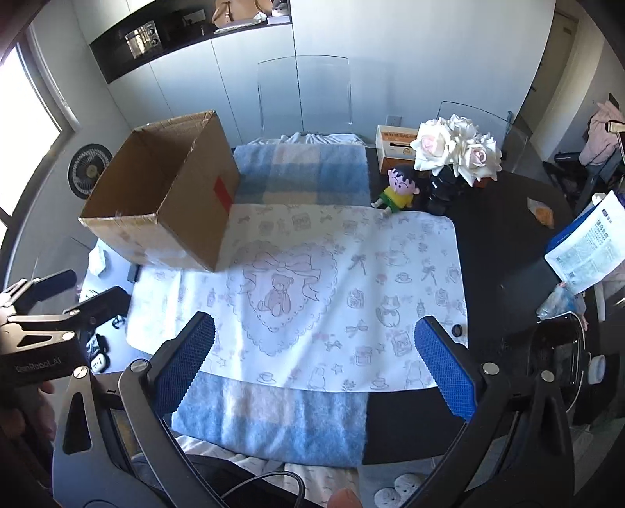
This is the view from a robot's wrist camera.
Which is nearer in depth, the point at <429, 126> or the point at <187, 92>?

the point at <429, 126>

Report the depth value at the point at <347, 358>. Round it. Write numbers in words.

forty centimetres

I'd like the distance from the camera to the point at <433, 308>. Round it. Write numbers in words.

forty-four centimetres

